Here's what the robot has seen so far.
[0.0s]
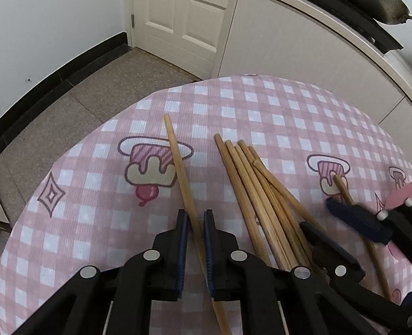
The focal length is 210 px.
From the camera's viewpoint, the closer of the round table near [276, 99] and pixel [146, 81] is the round table near [276, 99].
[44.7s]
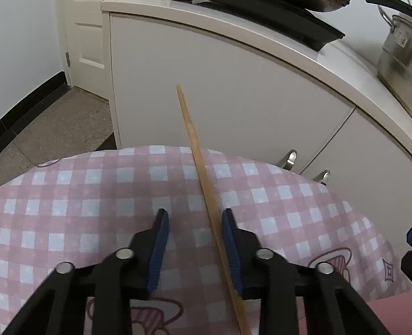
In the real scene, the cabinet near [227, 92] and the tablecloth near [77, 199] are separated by 224mm, point to point.
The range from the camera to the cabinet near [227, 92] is 265mm.
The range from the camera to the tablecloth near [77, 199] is 116mm.
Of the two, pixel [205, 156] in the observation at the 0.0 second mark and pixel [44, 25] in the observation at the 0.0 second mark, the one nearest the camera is pixel [205, 156] in the observation at the 0.0 second mark.
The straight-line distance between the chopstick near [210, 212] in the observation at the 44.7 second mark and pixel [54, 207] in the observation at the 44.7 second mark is 107mm.
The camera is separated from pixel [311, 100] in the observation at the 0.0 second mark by 201mm.
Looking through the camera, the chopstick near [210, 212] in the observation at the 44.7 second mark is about 131mm away.
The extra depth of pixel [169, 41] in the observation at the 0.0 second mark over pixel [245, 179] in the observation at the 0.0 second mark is 964mm.
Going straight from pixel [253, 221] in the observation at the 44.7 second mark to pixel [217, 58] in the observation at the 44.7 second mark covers 201mm.
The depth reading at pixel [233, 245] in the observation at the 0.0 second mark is 91mm.
